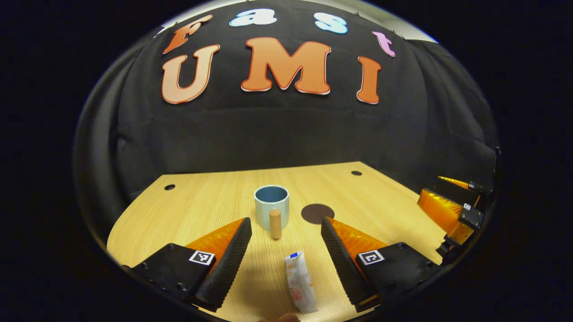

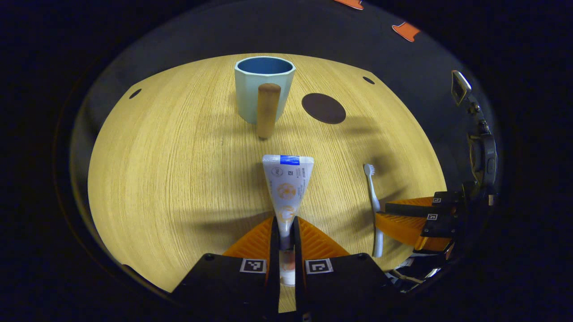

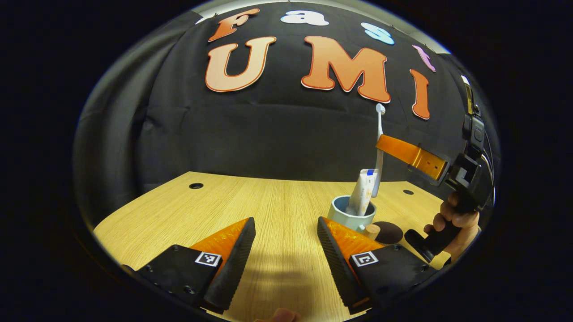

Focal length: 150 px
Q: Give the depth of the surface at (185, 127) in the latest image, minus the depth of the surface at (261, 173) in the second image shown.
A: 33.9 cm
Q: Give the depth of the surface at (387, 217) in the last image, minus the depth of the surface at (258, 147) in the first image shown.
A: -33.3 cm
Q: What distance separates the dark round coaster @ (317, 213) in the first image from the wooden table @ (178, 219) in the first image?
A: about 36.9 cm
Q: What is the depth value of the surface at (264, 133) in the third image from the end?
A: about 61.5 cm
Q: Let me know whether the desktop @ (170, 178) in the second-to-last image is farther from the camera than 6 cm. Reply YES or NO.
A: YES
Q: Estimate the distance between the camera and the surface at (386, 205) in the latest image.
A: about 37.6 cm
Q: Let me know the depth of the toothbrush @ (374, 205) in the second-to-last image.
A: about 18.1 cm
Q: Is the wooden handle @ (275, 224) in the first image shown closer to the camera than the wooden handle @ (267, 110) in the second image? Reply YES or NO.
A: NO
